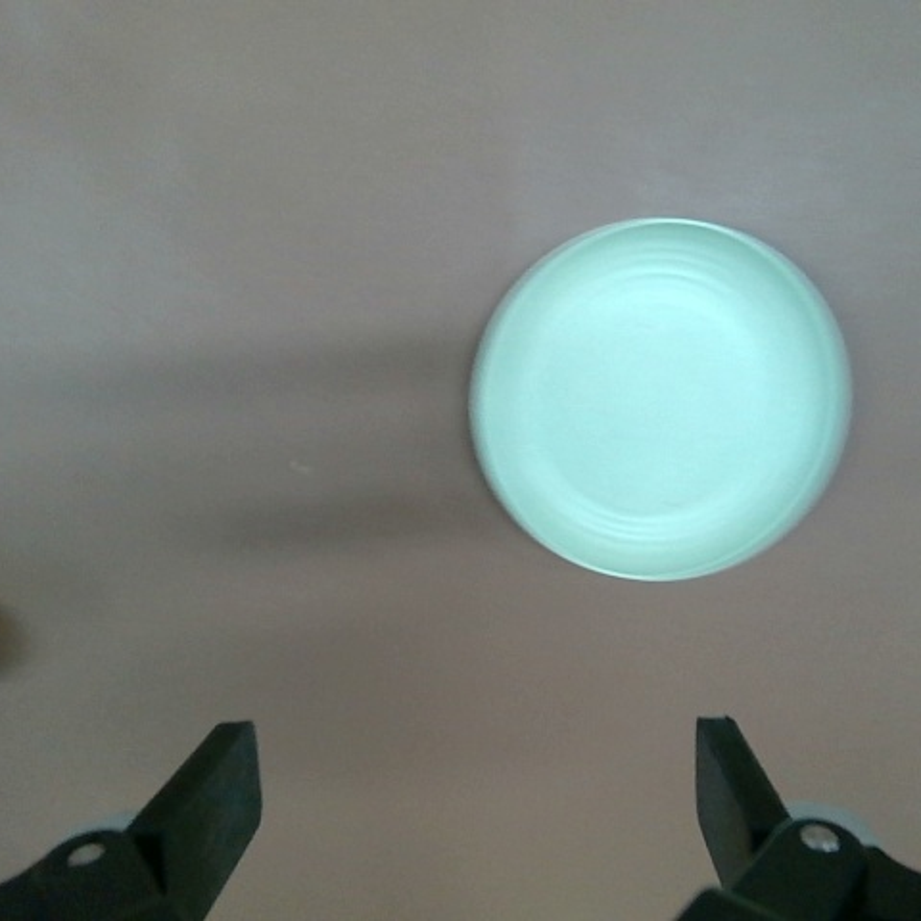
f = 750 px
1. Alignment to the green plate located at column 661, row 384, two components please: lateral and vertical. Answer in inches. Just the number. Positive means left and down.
(-3.9, -2.9)
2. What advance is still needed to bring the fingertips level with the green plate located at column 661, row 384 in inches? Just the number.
12.7
